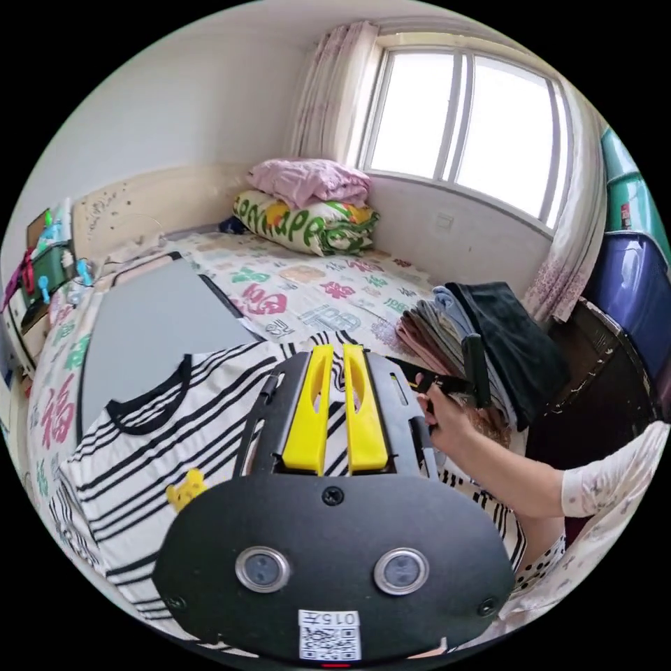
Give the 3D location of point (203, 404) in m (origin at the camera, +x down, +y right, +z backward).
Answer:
(0.158, -0.351, -0.429)

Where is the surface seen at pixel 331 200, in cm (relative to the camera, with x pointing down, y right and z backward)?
(-123.3, -5.2, -143.3)

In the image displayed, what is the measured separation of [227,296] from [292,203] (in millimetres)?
1112

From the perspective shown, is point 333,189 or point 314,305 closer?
point 314,305

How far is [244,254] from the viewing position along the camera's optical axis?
1411 mm

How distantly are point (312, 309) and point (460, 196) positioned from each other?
1.665 m

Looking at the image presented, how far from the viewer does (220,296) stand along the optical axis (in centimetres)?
84.4

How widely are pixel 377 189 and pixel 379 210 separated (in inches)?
8.91

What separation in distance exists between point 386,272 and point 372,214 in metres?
0.749

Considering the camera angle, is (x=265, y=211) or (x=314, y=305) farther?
(x=265, y=211)

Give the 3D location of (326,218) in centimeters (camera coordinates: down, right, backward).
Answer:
(-99.0, -8.6, -137.5)

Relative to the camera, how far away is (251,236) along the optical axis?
1865 millimetres

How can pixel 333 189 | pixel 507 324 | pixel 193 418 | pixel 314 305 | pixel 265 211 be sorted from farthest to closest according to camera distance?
pixel 265 211, pixel 333 189, pixel 314 305, pixel 507 324, pixel 193 418

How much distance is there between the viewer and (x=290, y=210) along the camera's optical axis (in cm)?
143.2

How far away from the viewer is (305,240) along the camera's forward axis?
142.0 cm

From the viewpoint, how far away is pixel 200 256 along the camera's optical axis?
50.44 inches

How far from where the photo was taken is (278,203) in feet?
5.015

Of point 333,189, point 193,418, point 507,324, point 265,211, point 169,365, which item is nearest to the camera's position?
point 193,418

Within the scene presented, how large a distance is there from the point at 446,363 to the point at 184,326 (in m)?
1.035

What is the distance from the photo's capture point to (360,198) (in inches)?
64.37

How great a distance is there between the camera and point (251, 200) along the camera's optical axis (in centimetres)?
170.0

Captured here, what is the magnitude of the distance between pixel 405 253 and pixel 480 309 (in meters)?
1.438

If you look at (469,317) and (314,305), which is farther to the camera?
(314,305)
